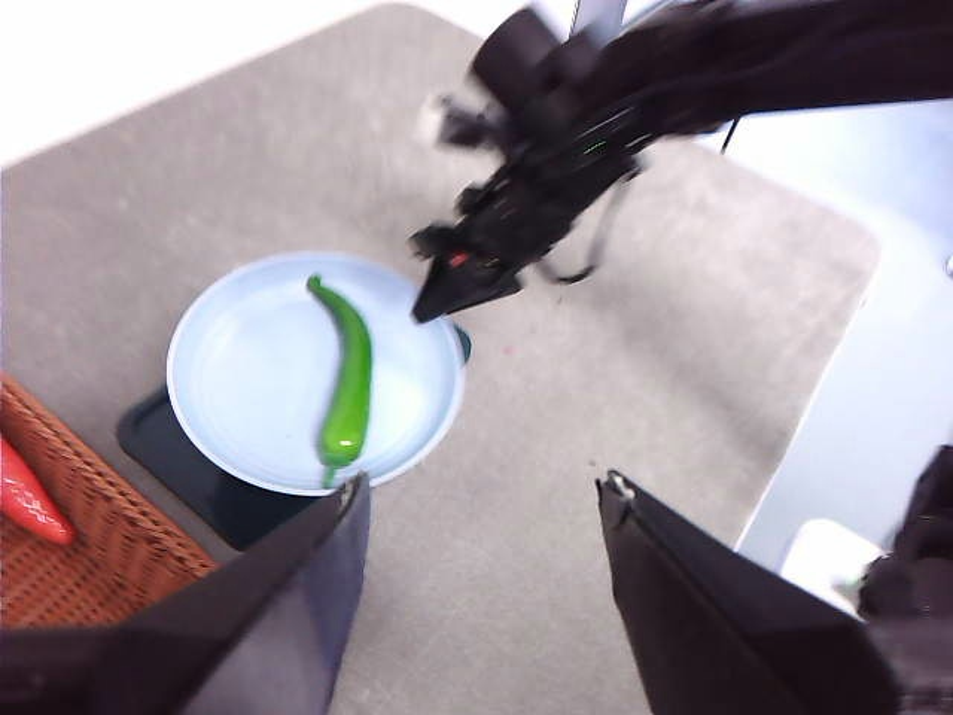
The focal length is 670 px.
**If the gripper shifted slightly right, as seen from its camera, would its distance to the green pepper near 346,420 become smaller or larger?**
larger

**If the camera were level and pointing due north, would the wicker basket near 130,557 be toward the east or west?**
west

**To tap the green pepper near 346,420 on the edge nearest to the gripper, which edge should the gripper aim for, left or right as seen by the camera?**
right

